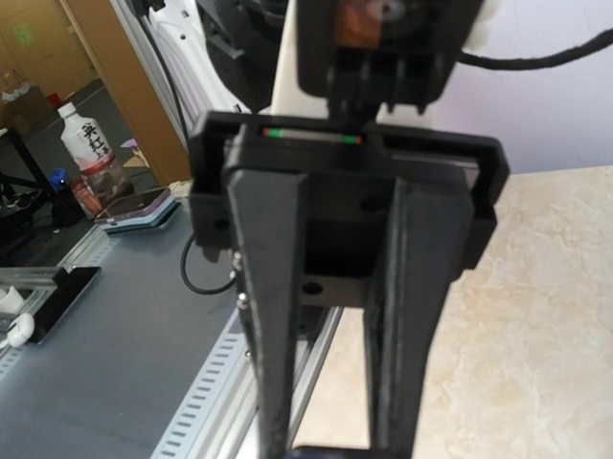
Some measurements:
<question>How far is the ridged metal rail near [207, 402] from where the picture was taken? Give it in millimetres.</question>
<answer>457 mm</answer>
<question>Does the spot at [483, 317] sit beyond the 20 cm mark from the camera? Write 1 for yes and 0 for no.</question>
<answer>1</answer>
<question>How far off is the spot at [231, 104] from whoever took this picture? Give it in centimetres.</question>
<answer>43.9 cm</answer>
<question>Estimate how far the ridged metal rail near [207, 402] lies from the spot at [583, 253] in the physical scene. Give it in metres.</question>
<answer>0.394 m</answer>
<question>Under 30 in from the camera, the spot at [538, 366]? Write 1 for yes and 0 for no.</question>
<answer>1</answer>
